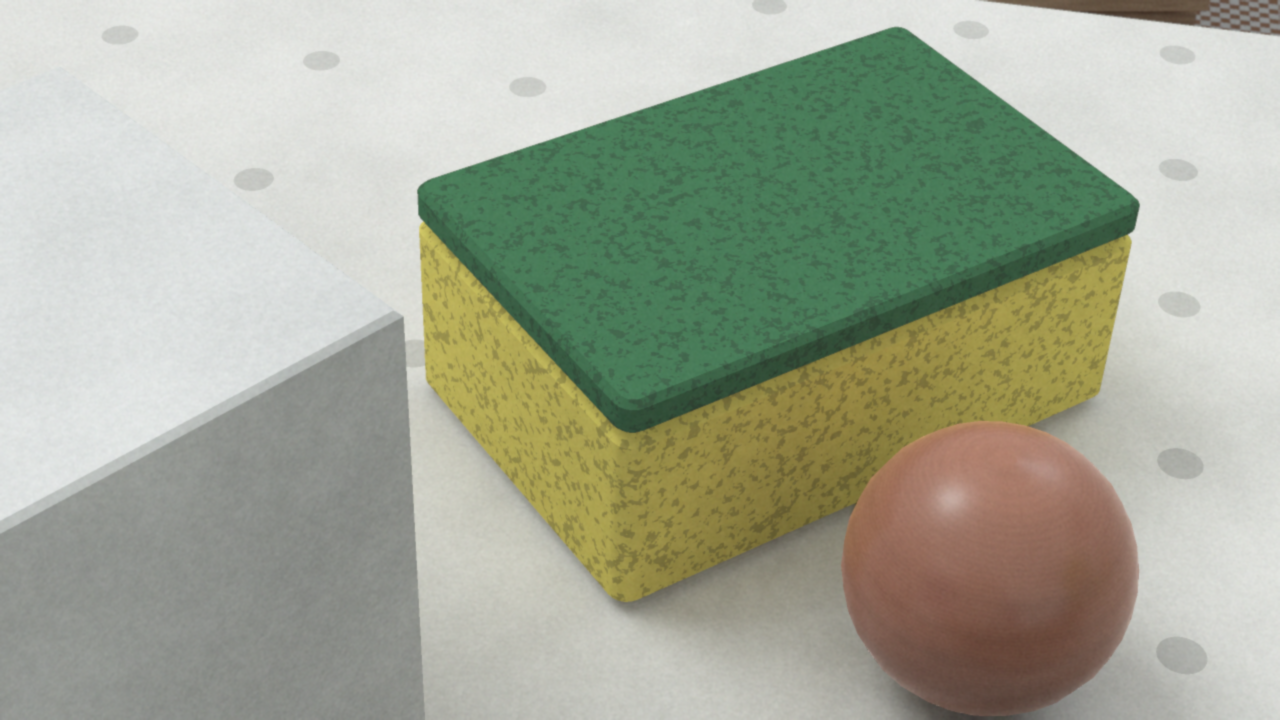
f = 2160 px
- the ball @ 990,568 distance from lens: 27.4 cm
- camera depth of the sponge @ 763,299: 30.6 cm
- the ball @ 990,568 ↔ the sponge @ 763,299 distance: 5.4 cm
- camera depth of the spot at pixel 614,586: 31.0 cm
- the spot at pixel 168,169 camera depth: 25.8 cm
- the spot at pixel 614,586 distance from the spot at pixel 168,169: 9.2 cm
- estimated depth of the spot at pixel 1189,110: 42.0 cm
